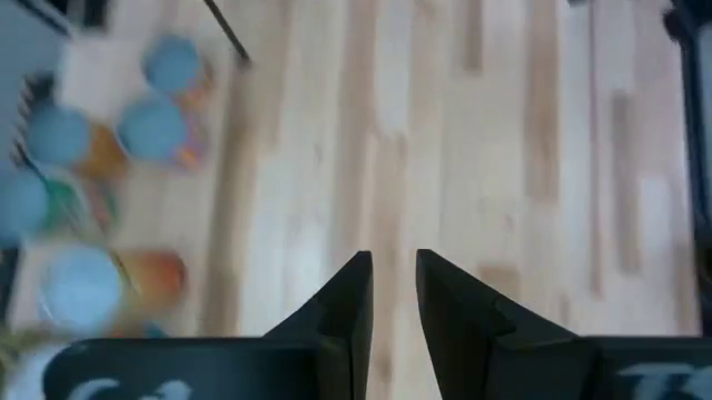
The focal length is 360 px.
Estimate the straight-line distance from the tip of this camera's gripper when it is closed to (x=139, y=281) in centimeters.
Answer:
28.5

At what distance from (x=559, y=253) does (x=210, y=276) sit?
1.233 ft

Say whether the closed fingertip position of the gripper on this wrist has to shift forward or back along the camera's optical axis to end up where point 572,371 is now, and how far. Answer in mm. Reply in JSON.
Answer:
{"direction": "back", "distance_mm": 71}

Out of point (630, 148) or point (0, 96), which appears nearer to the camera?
point (630, 148)

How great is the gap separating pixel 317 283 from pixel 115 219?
0.771 ft

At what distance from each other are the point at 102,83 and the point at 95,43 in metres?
0.107

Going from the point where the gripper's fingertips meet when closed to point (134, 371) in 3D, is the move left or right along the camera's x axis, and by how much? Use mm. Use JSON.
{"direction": "left", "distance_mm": 32}

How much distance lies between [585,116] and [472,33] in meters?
0.170

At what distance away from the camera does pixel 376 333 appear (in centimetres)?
39.4

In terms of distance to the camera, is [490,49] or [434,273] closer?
[434,273]

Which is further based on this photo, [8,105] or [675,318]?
[8,105]

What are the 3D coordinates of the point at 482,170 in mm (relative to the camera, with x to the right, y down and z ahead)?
(143, -39, 418)

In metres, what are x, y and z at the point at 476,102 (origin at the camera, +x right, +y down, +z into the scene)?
(0.142, -0.122, 0.435)

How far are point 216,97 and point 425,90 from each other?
0.814 ft

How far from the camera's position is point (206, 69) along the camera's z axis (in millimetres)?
423

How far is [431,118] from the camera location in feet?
1.429

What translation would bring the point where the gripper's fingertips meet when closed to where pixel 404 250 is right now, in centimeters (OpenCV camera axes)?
(4.1, 3.4, 29.9)

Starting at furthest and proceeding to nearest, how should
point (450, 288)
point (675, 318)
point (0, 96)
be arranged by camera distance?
point (0, 96)
point (675, 318)
point (450, 288)

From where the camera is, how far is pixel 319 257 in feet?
1.361

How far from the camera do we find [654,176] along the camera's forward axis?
1.313 feet

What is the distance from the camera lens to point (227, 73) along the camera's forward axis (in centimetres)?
41.7

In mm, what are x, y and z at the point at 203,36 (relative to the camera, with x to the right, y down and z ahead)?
(-212, -227, 484)

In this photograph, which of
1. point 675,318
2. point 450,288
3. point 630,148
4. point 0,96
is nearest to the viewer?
point 450,288

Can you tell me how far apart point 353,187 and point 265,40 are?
234mm

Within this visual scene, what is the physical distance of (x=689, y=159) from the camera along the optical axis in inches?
15.74

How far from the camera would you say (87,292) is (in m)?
0.281

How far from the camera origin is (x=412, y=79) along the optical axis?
44.7 centimetres
